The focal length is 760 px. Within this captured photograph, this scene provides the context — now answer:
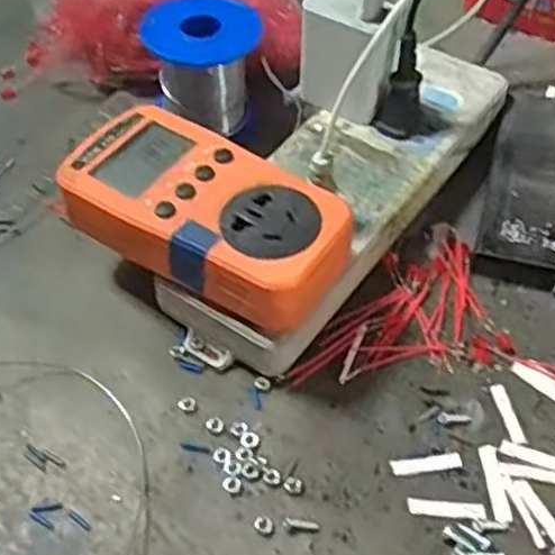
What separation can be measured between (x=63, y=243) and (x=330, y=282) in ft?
0.49

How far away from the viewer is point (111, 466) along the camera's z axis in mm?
319

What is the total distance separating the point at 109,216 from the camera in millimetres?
329

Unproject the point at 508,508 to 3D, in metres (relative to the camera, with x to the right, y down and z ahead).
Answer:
(0.093, 0.093, 0.308)

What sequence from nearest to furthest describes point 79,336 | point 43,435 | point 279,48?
point 43,435, point 79,336, point 279,48

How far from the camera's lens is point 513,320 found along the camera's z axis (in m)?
0.37

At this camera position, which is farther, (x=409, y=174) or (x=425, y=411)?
(x=409, y=174)

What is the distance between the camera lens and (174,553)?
29.6 cm

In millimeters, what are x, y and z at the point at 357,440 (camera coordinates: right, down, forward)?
(35, 71, 329)

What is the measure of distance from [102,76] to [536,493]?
344 mm

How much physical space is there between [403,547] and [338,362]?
86 millimetres

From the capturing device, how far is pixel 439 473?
320 millimetres

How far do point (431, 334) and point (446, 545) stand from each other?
10.1 centimetres

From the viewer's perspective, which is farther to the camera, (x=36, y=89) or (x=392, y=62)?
(x=36, y=89)

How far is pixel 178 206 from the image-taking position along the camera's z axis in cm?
32.7

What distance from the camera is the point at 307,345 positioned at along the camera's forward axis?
353mm

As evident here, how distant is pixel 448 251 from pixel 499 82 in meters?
0.11

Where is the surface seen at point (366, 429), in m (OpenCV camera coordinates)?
(0.039, 0.066, 0.332)

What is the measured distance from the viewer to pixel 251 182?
1.096ft

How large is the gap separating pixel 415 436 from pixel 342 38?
198mm

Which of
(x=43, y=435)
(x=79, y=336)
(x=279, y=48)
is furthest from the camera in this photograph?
(x=279, y=48)

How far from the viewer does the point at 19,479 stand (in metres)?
0.32

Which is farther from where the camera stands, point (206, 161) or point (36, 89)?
point (36, 89)
